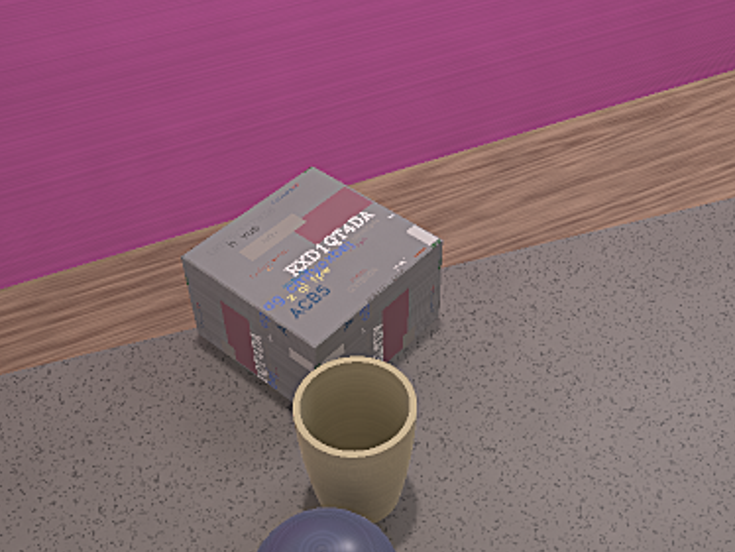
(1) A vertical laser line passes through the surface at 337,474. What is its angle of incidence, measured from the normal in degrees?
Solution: 87
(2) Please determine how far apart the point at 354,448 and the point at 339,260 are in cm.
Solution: 8.8
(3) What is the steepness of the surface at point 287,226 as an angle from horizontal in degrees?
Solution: 0
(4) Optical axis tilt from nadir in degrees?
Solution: 45
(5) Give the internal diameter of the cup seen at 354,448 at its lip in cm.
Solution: 4.4
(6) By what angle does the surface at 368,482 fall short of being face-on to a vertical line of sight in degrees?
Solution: 86
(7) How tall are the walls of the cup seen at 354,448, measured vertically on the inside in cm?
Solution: 6.0
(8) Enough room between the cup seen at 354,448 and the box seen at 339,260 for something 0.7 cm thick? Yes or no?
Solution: yes
